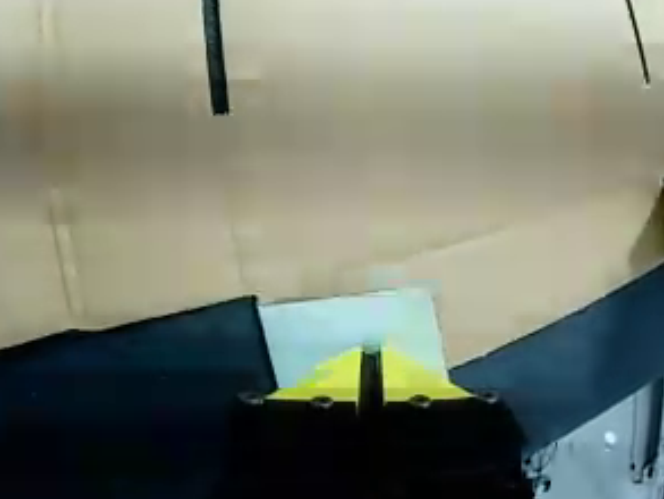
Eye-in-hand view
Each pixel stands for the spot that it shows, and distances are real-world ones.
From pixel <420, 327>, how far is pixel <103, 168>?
Around 92 mm.
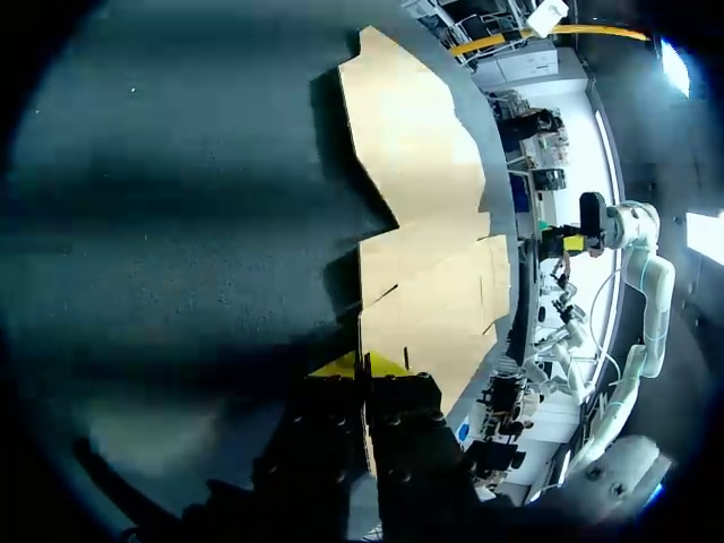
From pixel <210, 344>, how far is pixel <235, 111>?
Around 99 mm.
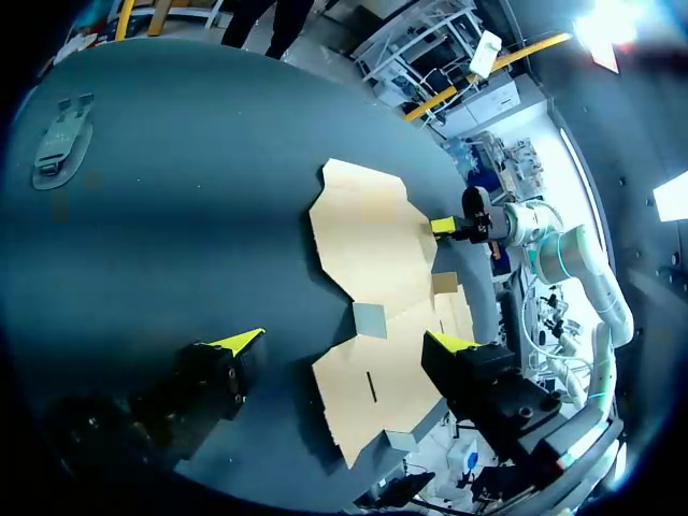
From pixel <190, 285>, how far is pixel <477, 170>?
Around 4607 mm.
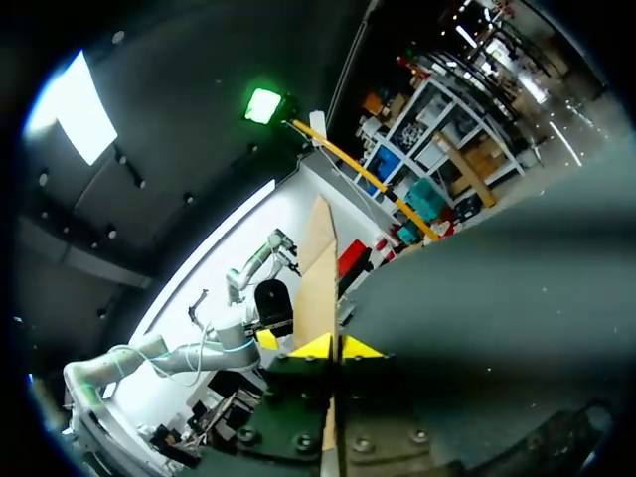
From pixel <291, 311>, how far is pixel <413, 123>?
Around 2691 mm.
